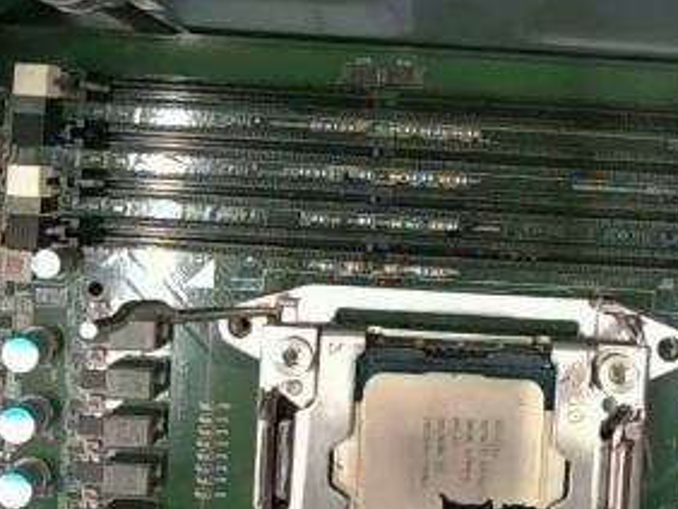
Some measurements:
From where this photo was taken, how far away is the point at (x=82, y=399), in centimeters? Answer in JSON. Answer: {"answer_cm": 21.9}
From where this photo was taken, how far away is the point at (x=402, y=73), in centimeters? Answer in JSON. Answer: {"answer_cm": 20.6}
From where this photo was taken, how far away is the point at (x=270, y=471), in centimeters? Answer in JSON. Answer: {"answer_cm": 21.3}
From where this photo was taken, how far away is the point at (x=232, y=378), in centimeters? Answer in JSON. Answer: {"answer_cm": 21.7}
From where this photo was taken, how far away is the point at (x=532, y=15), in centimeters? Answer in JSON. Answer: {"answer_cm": 16.6}
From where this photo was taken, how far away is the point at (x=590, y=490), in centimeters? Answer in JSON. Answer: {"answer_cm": 20.5}
